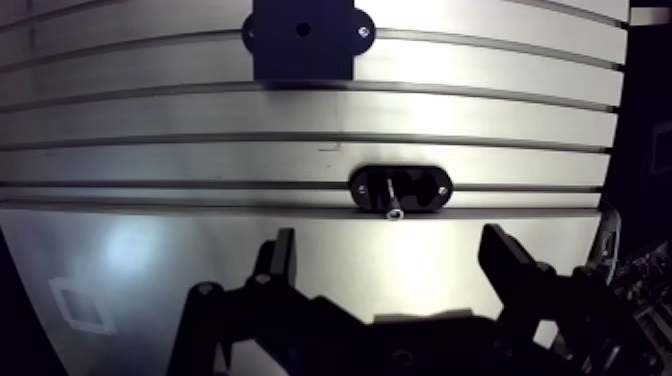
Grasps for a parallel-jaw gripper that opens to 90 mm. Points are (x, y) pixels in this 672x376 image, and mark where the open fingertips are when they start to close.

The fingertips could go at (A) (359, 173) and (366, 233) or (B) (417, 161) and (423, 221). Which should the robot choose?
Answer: B

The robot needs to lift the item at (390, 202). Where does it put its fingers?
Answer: [[406, 180], [411, 214]]

